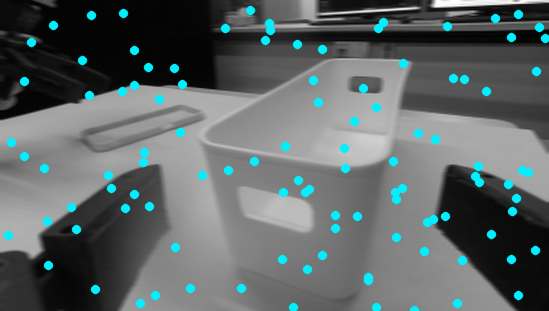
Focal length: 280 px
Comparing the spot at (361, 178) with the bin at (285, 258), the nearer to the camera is the spot at (361, 178).
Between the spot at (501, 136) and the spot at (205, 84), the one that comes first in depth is the spot at (501, 136).
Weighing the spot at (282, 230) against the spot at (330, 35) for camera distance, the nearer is the spot at (282, 230).
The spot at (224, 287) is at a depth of 0.180 metres.
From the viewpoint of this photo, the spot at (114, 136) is 0.414 metres away.
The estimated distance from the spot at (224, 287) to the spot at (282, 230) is 0.067 metres.
